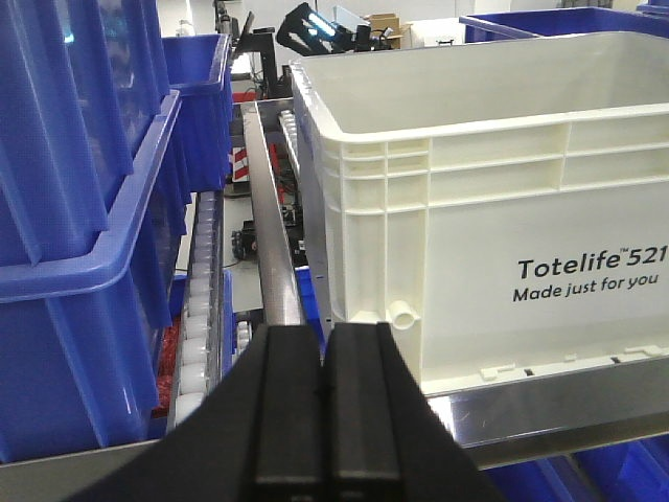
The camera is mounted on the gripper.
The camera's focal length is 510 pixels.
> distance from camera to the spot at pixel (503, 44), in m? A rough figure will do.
0.58 m
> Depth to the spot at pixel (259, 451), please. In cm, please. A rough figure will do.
8 cm
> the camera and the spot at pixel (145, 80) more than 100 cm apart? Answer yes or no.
no
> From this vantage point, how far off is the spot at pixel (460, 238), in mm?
347 mm
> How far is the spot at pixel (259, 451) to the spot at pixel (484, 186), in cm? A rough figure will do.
28 cm
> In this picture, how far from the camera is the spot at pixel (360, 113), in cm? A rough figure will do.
58 cm
